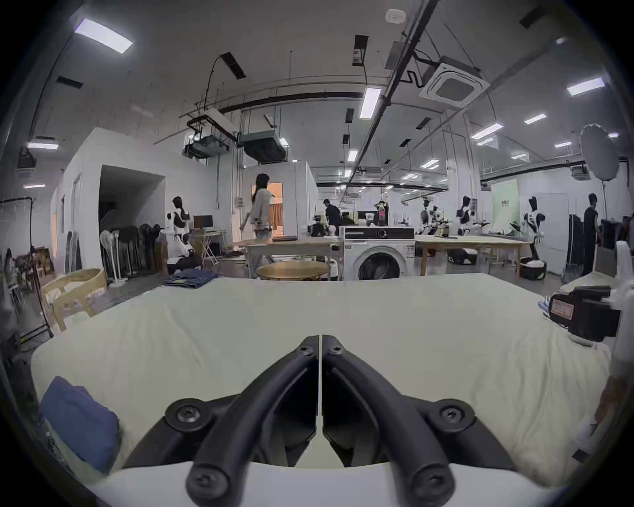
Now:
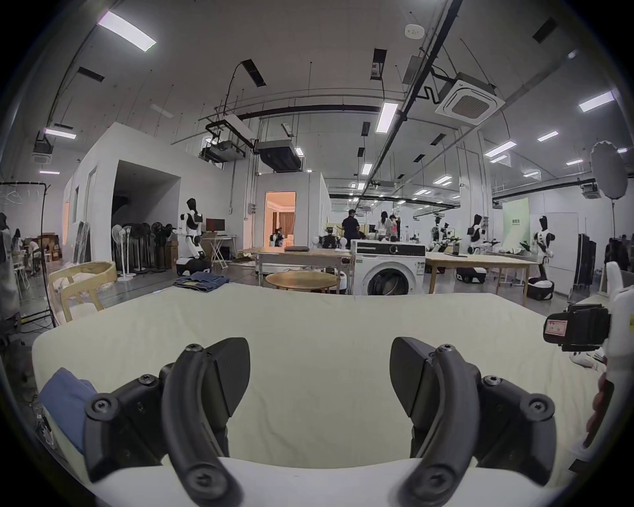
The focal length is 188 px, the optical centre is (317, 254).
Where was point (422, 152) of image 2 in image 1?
[408, 136]
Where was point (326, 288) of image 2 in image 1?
[317, 276]
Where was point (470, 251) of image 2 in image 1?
[460, 232]
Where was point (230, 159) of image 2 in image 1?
[214, 154]
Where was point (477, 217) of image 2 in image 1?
[466, 199]
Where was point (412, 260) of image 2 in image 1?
[402, 243]
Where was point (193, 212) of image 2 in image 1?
[180, 210]
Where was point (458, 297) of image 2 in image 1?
[450, 279]
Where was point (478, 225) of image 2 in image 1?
[467, 207]
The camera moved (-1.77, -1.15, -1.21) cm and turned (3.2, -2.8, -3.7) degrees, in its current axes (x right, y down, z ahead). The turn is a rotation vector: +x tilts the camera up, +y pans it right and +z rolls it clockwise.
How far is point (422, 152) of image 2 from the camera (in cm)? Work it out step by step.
Match in image 1: (408, 136)
Lens distortion: too large to triangulate
Depth by eye ≈ 716.1 cm
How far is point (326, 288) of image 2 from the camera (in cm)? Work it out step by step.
Match in image 1: (317, 276)
Lens distortion: small
Without the rotation = (317, 276) rotated by (-3.2, 2.8, 3.7) degrees = (324, 287)
Parallax in x = 324 − 326 = -2 px, too small to triangulate
Depth by eye ≈ 167.6 cm
